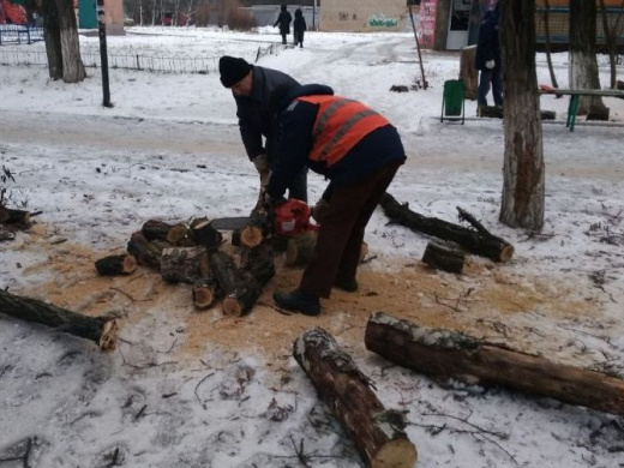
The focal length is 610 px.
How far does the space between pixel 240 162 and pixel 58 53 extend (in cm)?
825

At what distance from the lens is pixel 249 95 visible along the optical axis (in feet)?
14.3

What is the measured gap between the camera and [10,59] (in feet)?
56.1

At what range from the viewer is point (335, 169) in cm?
381

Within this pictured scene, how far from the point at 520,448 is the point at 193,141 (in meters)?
7.65

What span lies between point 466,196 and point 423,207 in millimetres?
779

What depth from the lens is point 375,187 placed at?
3.98 m

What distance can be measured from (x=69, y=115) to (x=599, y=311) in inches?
392

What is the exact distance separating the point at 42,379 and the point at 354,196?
2150 mm

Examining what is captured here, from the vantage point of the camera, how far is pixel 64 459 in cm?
282

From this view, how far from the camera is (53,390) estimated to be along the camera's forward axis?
3.28m

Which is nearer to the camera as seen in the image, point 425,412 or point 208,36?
point 425,412

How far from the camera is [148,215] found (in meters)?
5.90

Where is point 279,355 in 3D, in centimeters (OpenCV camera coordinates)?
(-20, 73, 365)

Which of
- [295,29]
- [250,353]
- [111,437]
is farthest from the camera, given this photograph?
[295,29]

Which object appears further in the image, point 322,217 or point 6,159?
point 6,159

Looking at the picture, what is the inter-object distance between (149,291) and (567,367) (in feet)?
8.96

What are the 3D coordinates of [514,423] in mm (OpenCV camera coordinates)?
(1032, 971, 3244)

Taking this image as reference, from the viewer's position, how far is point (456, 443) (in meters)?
3.06

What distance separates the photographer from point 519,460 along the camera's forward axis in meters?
3.00

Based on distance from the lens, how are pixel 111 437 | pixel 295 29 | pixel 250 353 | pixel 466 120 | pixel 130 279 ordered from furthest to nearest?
1. pixel 295 29
2. pixel 466 120
3. pixel 130 279
4. pixel 250 353
5. pixel 111 437

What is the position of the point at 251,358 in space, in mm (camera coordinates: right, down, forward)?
(-363, 740, 3619)

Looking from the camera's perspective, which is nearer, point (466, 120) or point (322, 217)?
point (322, 217)
